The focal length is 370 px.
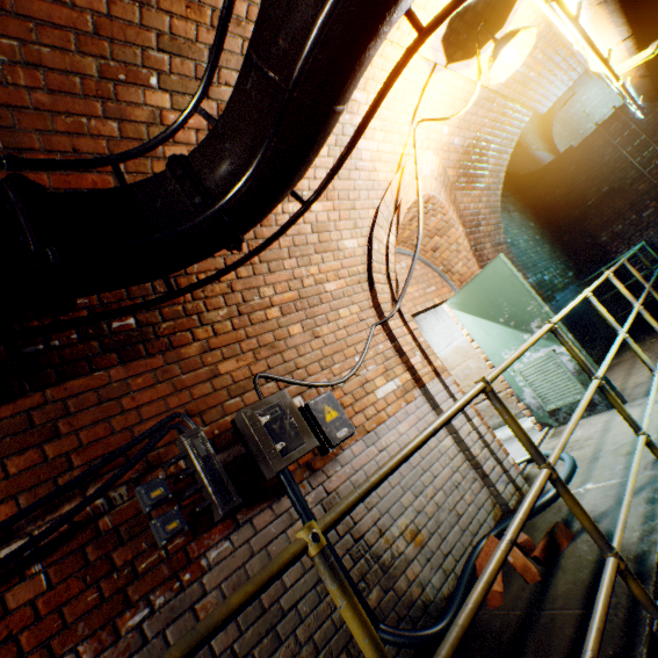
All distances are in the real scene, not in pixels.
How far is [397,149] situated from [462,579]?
13.1ft

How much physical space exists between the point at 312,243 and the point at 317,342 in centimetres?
93

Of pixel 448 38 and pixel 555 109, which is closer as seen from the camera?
pixel 448 38

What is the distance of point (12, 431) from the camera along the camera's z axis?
1903 millimetres

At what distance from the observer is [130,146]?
224cm

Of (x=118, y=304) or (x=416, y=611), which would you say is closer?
(x=118, y=304)

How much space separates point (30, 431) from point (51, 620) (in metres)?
0.87

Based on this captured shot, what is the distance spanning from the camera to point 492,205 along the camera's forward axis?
625 cm

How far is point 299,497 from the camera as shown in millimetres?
2455

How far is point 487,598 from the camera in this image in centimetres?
232

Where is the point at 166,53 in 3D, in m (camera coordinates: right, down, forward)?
(-0.93, -1.57, 2.17)

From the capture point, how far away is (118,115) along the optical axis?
2147mm

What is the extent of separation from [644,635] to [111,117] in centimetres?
364

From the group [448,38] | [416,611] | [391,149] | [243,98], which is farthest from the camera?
[391,149]

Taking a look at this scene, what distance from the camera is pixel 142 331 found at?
239 cm

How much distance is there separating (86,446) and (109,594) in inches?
29.2

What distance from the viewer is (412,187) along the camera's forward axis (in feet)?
13.9

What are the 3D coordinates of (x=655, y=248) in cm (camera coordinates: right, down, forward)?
(769, -188, 855)

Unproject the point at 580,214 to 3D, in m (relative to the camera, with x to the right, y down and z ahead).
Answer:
(6.46, -2.94, 9.37)

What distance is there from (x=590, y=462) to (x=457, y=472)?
1.15 m

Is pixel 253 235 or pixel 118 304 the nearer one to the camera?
pixel 118 304

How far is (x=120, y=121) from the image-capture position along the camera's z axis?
2162mm

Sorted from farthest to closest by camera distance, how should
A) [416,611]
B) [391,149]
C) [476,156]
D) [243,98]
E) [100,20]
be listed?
[476,156] → [391,149] → [416,611] → [100,20] → [243,98]
